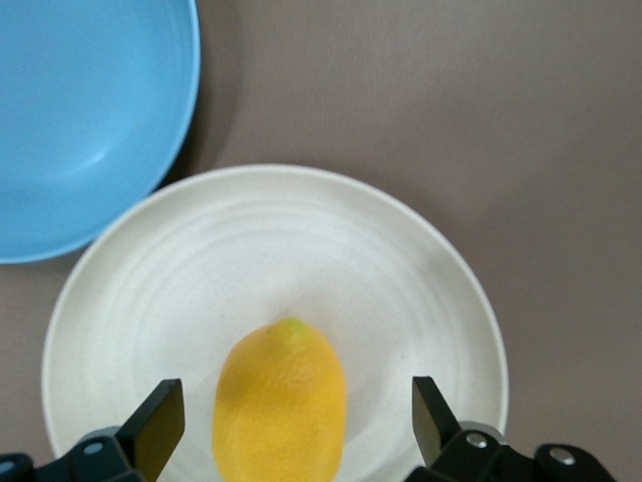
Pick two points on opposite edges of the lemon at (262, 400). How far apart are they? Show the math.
True span ≈ 5.9 cm
Endpoints: (215, 400), (345, 400)
Apparent span = 345 - 215 = 130 px
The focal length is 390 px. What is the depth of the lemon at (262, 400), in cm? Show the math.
Depth = focal length * true span / apparent span = 390 * 5.9 / 130 = 17.7 cm
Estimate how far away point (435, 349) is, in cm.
19.6
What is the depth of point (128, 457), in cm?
11.0
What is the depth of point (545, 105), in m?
0.20
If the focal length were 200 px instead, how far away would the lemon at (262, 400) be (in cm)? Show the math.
Depth = focal length * true span / apparent span = 200 * 5.9 / 130 = 9.1 cm
